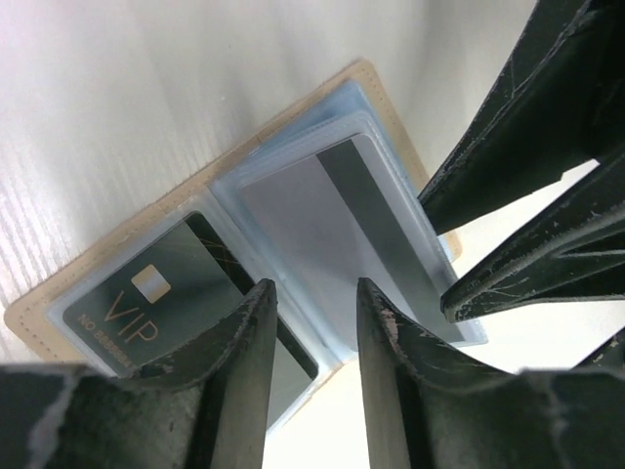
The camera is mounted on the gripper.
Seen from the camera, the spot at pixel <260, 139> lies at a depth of 161 millimetres.
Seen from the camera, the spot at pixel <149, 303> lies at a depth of 146 millimetres.
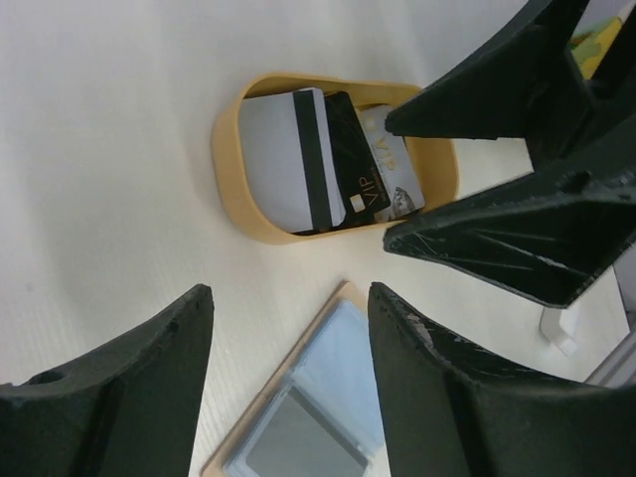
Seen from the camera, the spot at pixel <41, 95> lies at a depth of 217 millimetres.
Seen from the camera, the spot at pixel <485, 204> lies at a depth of 166 millimetres.
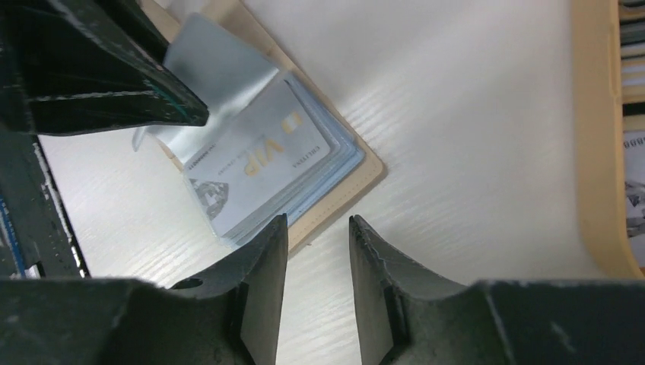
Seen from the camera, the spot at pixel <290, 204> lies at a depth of 191 millimetres.
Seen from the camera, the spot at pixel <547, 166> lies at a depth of 154 millimetres.
